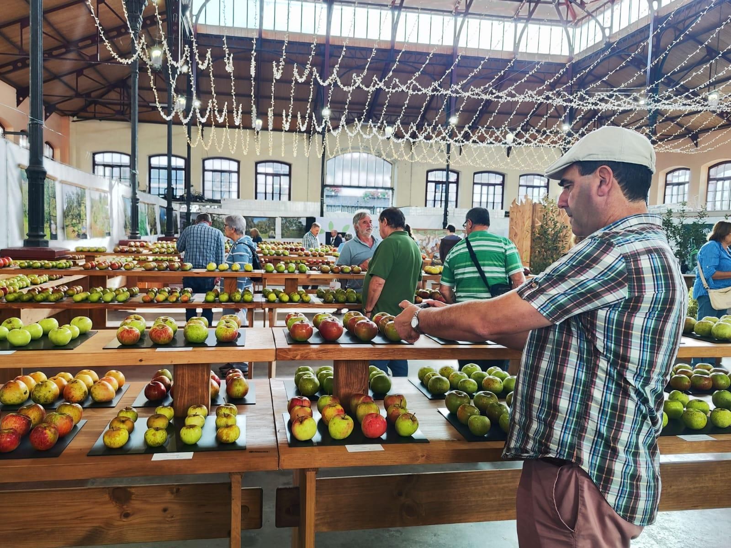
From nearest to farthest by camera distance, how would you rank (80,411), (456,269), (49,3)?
(80,411) < (456,269) < (49,3)

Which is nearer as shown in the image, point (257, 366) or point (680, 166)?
point (257, 366)

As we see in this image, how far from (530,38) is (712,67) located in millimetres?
6386

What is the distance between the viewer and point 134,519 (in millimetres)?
2102

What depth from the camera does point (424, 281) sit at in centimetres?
867

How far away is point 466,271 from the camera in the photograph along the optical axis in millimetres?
4102

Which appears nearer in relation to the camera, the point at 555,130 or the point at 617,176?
the point at 617,176

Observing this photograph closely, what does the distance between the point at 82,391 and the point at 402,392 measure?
62.1 inches

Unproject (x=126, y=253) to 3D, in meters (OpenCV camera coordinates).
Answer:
(-4.29, -0.37, 9.59)

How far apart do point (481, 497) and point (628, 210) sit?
1.53m

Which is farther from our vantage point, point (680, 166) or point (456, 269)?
point (680, 166)

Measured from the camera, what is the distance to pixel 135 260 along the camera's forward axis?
8.16m

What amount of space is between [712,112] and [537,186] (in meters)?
7.85

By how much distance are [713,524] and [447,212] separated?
15773 mm

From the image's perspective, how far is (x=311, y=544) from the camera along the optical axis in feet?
6.82

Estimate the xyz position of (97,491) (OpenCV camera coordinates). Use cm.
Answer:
(-104, 84, 207)

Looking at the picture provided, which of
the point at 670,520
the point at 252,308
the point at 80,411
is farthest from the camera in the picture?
the point at 252,308

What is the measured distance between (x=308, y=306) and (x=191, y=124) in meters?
18.0

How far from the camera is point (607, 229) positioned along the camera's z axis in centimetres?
143

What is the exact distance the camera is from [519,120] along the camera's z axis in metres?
22.2

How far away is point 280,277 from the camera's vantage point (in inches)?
276

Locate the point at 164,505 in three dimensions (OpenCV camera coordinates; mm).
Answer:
(-800, 920, 2119)

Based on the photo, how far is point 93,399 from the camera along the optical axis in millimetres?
2541
